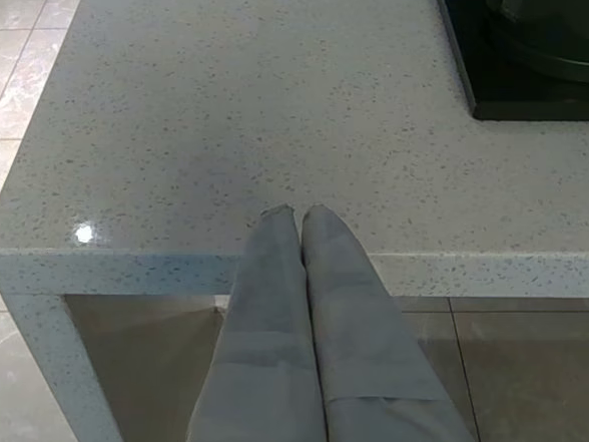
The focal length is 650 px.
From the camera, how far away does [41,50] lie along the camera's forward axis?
2.362 meters

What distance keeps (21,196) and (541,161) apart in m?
0.349

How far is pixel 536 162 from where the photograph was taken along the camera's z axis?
45.0 cm

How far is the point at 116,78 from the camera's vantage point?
51.9cm

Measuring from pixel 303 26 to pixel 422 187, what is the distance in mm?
209

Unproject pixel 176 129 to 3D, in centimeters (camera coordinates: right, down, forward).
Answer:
(-8.7, -6.6, 47.4)

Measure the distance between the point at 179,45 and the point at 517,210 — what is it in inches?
11.94

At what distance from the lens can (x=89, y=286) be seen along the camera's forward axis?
42.4cm

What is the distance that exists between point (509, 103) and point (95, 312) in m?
0.338

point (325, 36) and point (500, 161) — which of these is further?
point (325, 36)

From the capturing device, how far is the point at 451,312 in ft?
4.848

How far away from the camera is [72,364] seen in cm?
49.9

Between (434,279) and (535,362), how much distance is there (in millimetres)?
1090

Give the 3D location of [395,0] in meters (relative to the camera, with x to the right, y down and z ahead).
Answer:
(0.085, -0.192, 0.593)

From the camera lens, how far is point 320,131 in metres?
0.471

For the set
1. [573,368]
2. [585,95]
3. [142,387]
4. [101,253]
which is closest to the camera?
[101,253]

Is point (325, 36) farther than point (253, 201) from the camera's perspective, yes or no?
Yes

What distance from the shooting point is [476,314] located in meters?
1.466

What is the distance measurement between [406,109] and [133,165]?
20.0 centimetres

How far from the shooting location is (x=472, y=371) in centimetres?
137.0

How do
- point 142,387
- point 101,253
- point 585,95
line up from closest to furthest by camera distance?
point 101,253 < point 585,95 < point 142,387

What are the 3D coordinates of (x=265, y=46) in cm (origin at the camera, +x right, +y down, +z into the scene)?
(-2.6, -14.2, 54.5)

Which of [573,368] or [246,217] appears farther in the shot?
[573,368]
